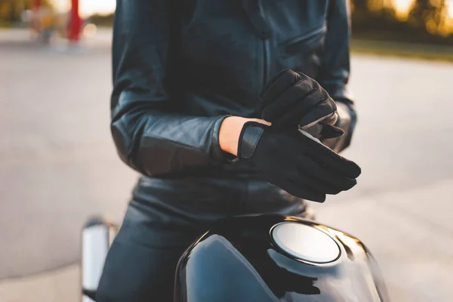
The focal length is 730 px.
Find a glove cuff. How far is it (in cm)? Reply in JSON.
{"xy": [250, 139], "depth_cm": 117.8}
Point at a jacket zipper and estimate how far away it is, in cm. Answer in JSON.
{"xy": [306, 36], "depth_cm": 147.6}
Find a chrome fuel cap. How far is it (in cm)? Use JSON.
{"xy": [305, 242], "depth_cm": 114.4}
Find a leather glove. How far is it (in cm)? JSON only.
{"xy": [295, 162], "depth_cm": 112.9}
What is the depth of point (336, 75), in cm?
164.2
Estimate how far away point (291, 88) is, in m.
1.108
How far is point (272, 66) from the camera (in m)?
1.439
